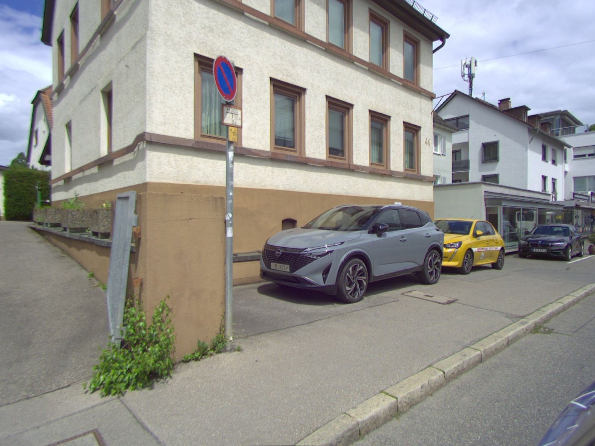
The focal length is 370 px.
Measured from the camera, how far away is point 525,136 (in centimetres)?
2985

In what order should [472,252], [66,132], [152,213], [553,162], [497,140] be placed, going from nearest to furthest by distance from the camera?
[152,213], [472,252], [66,132], [497,140], [553,162]

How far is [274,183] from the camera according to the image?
8201 mm

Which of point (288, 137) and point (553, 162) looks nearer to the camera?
point (288, 137)

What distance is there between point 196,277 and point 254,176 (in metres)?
2.45

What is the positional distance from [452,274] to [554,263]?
6944 mm

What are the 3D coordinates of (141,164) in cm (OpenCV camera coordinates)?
(-278, -100, 648)

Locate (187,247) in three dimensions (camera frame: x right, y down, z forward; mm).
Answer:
(-1060, 227, 3547)

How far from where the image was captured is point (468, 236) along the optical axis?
9.51 meters

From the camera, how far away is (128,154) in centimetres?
698

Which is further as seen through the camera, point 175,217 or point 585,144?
point 585,144

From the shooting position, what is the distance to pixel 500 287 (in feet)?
24.9

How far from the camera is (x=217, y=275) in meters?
6.85

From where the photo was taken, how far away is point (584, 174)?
40.8 m

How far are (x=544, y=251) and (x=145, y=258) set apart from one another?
16325 mm

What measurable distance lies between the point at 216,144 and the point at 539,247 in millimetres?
13953

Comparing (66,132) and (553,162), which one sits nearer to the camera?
(66,132)

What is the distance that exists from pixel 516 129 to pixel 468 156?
4554 millimetres

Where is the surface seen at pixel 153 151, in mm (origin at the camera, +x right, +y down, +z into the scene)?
(-2508, -1199, 6346)

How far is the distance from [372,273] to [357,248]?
0.59m

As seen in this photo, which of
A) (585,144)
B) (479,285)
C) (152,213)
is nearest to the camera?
(152,213)

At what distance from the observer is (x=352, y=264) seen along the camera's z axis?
587 centimetres

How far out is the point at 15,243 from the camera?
30.3 ft
